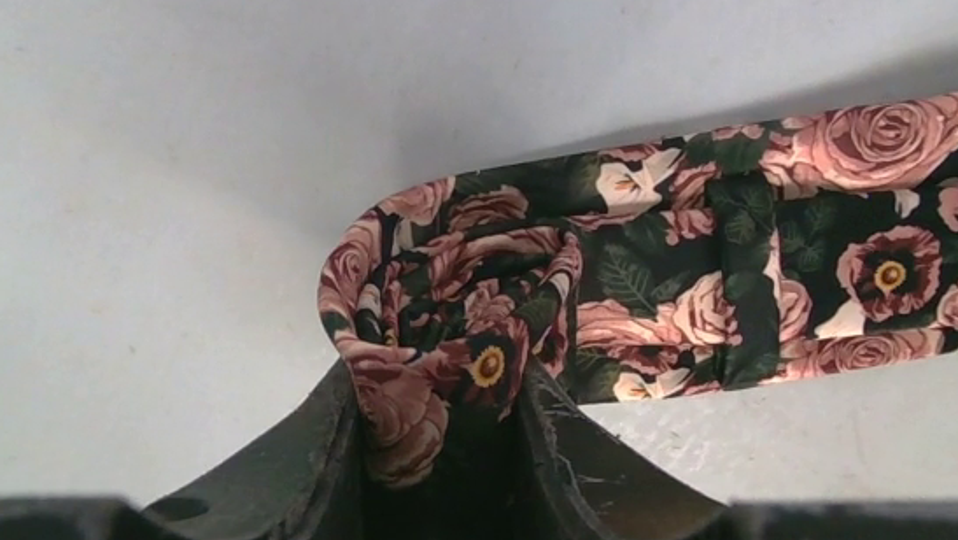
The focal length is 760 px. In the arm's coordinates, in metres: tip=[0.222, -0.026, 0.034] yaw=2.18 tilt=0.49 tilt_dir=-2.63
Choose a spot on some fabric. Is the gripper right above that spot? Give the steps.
Fabric: at (871, 235)
Going straight down, the gripper lands at: (444, 366)
Gap right in the picture ≈ 0.094 m
Gap up in the picture ≈ 0.019 m
Picture right, in the arm's axes = (cos(yaw), sin(yaw)) = (cos(2.18), sin(2.18)) = (-0.572, 0.820)
Picture up, in the arm's axes = (-sin(yaw), cos(yaw)) = (-0.820, -0.572)
Move = gap right × picture right + gap up × picture up = 0.094 × (-0.572, 0.820) + 0.019 × (-0.820, -0.572) = (-0.069, 0.066) m
Goal = tip + move = (0.222, -0.026) + (-0.069, 0.066) = (0.153, 0.040) m
Length of the move = √((-0.069)² + 0.066²) = 0.095 m
Lined up (within 0.02 m)? 0.095 ≥ 0.02, so no
